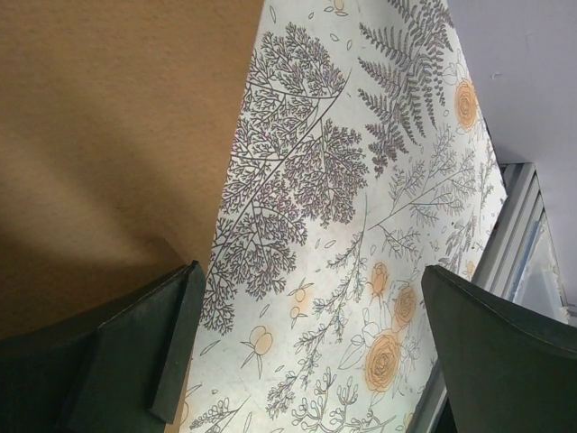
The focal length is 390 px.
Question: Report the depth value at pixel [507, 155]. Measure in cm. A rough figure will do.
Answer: 44 centimeters.

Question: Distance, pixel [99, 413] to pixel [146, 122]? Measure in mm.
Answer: 98 millimeters.

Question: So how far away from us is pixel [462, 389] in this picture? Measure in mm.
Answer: 104 millimeters.

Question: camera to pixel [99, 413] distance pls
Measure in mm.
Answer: 81 millimeters.

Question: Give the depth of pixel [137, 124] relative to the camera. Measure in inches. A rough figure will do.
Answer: 6 inches.

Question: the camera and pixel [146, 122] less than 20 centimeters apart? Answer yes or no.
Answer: Yes.

